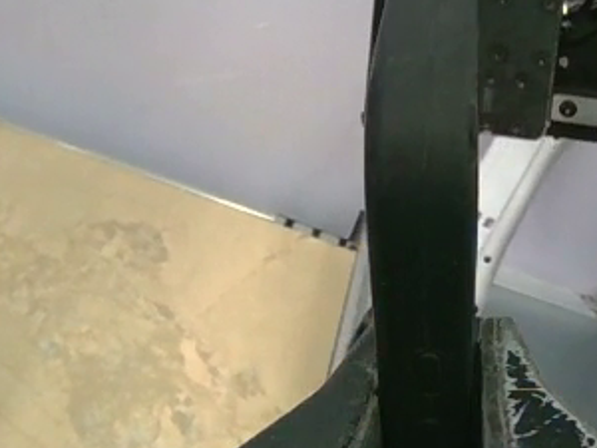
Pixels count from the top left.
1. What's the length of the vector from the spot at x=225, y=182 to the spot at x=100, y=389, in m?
approximately 0.33 m
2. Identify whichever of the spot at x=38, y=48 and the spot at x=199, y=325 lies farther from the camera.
the spot at x=38, y=48
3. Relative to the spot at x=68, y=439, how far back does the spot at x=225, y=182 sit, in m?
approximately 0.32 m
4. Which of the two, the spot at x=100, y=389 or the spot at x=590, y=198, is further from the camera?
the spot at x=590, y=198
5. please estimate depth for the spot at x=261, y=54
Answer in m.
approximately 0.86 m
